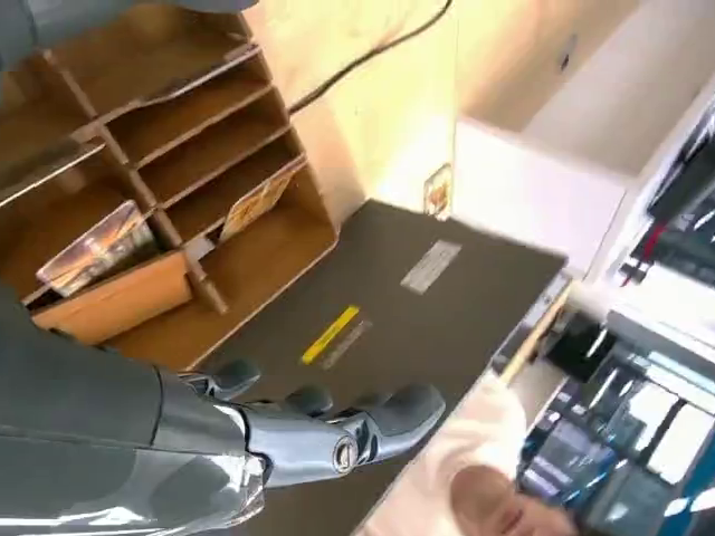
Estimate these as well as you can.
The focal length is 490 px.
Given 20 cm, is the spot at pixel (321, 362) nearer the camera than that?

Nope.

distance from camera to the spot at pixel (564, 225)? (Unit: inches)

27.5 in.

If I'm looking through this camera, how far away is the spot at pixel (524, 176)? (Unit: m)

0.683 m.

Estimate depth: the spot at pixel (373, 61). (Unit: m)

0.489 m.

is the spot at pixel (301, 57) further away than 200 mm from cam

Yep.

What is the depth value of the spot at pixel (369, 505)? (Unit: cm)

34.8 cm.

